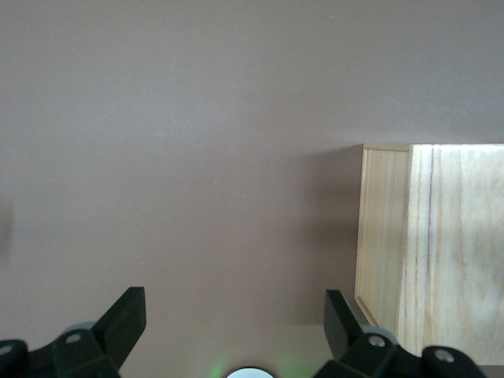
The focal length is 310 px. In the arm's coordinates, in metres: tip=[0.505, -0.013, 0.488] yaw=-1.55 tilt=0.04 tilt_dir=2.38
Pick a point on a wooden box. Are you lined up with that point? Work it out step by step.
Wooden box: pixel (429, 281)
Spot straight below the gripper: (256, 194)
Gap right in the picture ≈ 0.265 m
Gap up in the picture ≈ -0.112 m
Picture right, in the arm's axes = (cos(yaw), sin(yaw)) = (cos(-1.55), sin(-1.55)) = (0.021, -1.000)
Picture up, in the arm's axes = (-sin(yaw), cos(yaw)) = (1.000, 0.021)
Move = gap right * picture right + gap up * picture up = 0.265 * (0.021, -1.000) + (-0.112) * (1.000, 0.021) = (-0.106, -0.267) m
Target = tip + move = (0.505, -0.013) + (-0.106, -0.267) = (0.399, -0.280) m
Distance to move = sqrt((-0.106)^2 + (-0.267)^2) = 0.287 m
Lined up (within 0.02 m)? 0.287 >= 0.02, so no
